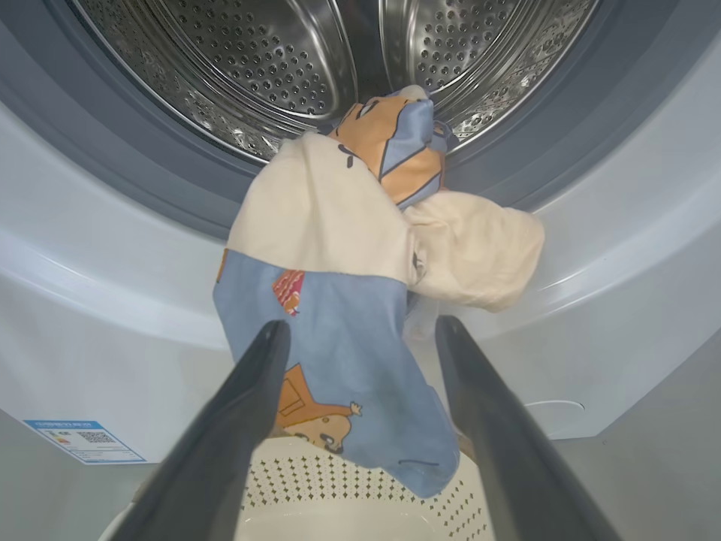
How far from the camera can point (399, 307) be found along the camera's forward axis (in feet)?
0.456

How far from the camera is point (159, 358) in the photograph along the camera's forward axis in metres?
0.271

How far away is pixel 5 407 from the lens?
12.09 inches

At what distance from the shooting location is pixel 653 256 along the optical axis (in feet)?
0.731

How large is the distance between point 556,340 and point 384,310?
0.659 feet

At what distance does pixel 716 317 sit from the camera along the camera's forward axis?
272 mm

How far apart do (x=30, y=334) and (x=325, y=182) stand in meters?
0.228

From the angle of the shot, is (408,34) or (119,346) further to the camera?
(408,34)

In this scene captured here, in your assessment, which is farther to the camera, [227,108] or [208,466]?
[227,108]

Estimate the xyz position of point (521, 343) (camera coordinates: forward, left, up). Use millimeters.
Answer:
(278, -120, -55)

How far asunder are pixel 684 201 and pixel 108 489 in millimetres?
587

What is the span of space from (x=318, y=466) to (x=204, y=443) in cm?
32.6

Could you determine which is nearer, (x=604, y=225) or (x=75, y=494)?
(x=604, y=225)

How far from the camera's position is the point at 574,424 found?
40.5 centimetres

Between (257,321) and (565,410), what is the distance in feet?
1.136

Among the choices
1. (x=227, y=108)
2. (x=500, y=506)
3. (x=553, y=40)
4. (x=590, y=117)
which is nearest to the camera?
(x=500, y=506)

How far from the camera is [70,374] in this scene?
278mm

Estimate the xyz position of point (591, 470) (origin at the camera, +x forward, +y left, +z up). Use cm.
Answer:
(40.4, -25.6, -22.3)

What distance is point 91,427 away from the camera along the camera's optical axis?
0.336m

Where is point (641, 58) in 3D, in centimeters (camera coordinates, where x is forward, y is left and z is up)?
(16.0, -12.9, 9.8)

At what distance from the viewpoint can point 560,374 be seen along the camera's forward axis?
12.50 inches

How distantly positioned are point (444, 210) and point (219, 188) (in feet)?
0.422

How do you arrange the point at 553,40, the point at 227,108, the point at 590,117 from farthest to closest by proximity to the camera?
the point at 227,108 > the point at 553,40 > the point at 590,117
